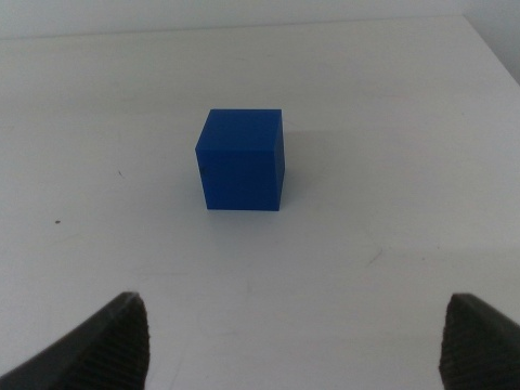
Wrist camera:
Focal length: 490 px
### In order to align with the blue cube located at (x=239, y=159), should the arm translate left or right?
Left.

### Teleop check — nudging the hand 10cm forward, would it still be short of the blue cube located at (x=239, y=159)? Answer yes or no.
Yes.

